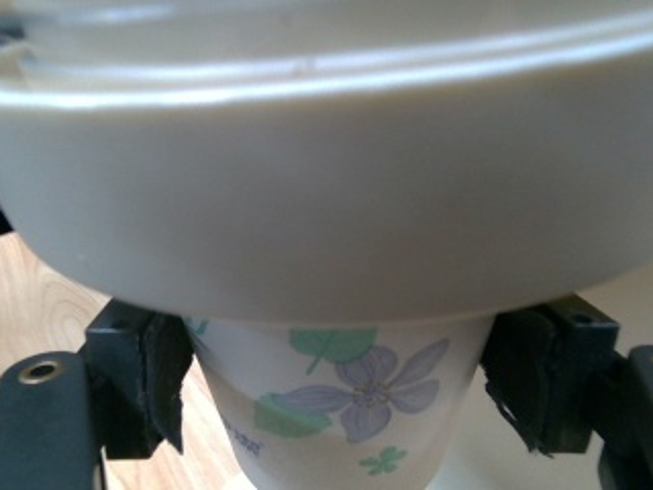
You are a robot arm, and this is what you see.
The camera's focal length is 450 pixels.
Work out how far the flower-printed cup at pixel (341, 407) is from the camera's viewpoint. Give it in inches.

2.4 inches.

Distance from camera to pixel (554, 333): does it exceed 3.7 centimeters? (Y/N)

Y.

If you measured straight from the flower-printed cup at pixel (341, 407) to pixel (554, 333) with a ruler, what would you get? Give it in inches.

1.3 inches.

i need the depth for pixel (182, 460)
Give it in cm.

20.3 centimeters.

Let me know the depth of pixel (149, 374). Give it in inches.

2.6 inches.

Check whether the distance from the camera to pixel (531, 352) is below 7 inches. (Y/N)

Y.

